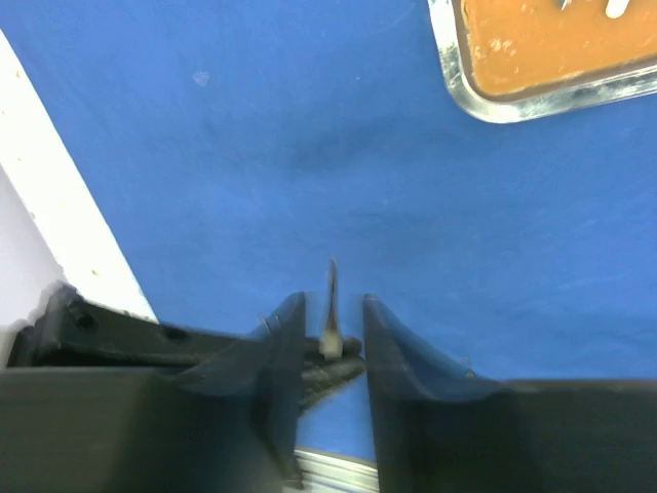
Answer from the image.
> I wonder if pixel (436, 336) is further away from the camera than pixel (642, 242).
yes
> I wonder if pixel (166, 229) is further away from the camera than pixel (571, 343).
yes
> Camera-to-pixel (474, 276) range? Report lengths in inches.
12.6 inches
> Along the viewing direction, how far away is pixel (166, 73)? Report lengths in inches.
13.9 inches
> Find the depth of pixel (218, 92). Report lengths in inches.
13.4 inches
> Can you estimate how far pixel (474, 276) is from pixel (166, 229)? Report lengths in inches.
13.1 inches
